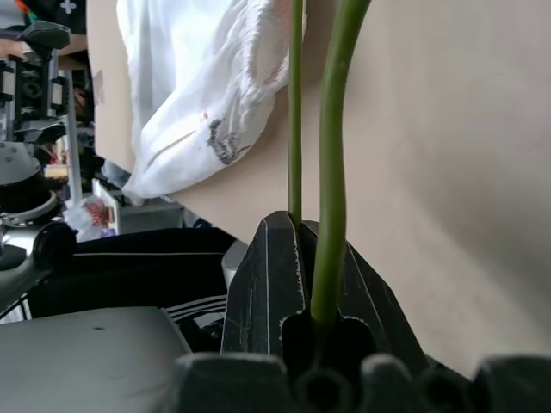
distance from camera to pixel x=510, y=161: 3.9 inches
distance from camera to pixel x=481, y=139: 4.1 inches
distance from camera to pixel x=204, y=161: 9.5 inches
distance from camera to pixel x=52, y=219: 17.7 inches
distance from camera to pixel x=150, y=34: 12.6 inches
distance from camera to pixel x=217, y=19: 7.8 inches
